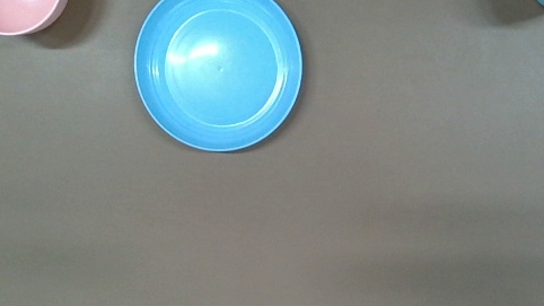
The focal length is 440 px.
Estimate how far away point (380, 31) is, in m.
0.524
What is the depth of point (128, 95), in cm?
54.4
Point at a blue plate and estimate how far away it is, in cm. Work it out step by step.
Position in the image: (219, 61)
Endpoints: (158, 4), (278, 125)
Span in pixels = sqrt((278 - 158)**2 + (125 - 4)**2) = 170 px
True span ~ 19.8 cm
Depth = focal length * true span / span in pixels = 440 * 19.8 / 170 = 51.2 cm
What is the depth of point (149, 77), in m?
0.524
